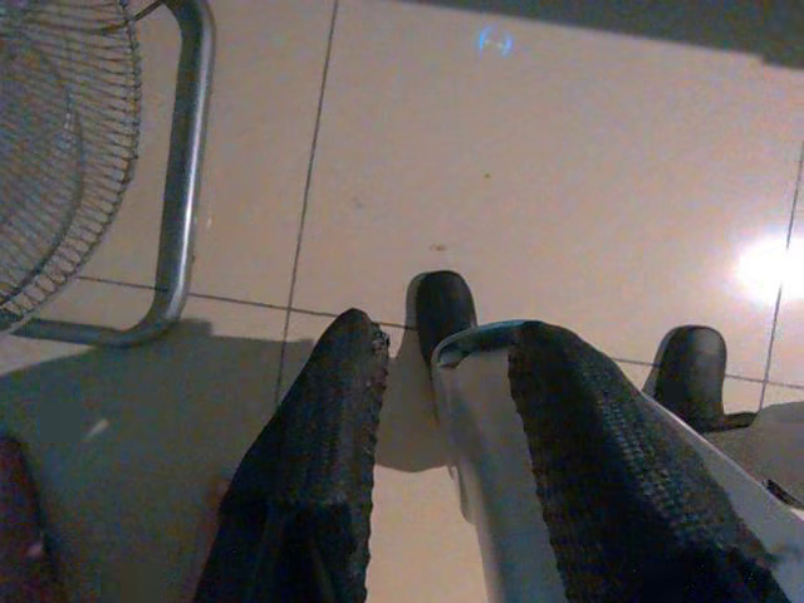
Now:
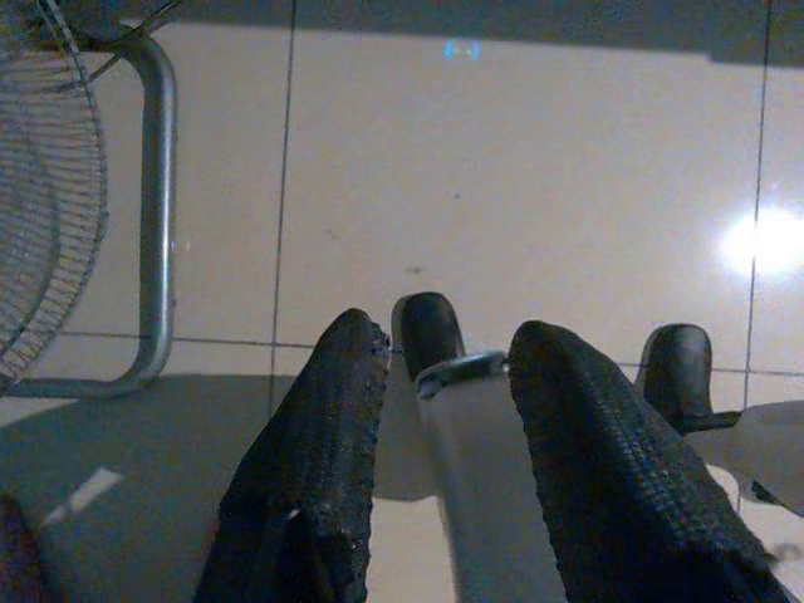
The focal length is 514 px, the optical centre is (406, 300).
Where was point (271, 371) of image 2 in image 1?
[285, 336]
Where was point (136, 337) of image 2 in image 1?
[151, 288]
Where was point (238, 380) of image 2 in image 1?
[250, 340]
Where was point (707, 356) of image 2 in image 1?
[722, 360]
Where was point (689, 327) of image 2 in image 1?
[705, 330]
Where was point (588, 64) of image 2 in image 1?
[633, 56]
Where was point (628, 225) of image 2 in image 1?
[656, 223]
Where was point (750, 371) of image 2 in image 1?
[768, 382]
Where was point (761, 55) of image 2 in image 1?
out of view
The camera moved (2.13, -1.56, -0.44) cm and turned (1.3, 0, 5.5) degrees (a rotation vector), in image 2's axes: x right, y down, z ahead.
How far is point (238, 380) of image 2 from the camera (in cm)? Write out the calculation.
Same point in image 1: (250, 340)
Lens distortion: small
With the camera's turn undone = (250, 340) rotated by (-1.3, 0, -5.5) degrees = (255, 367)
Parallax in x = 255 - 238 = 17 px
Pixels from centre = 255 - 406 = -151 px
Depth = (focal length * move right - pixels from centre * move ahead) / parallax = (514 * 2.13 - (-151) * (-0.44)) / 17 = (1094.82 - 66.44) / 17 = 1028.38 / 17 = 60.5 cm
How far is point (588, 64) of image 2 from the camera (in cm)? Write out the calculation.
Same point in image 1: (633, 56)
Lens distortion: small
With the camera's turn undone = (633, 56) rotated by (-1.3, 0, -5.5) degrees = (607, 50)
Parallax in x = 607 - 588 = 19 px
Pixels from centre = 607 - 406 = 201 px
Depth = (focal length * move right - pixels from centre * move ahead) / parallax = (514 * 2.13 - 201 * (-0.44)) / 19 = (1094.82 - (-88.44)) / 19 = 1183.26 / 19 = 62.3 cm
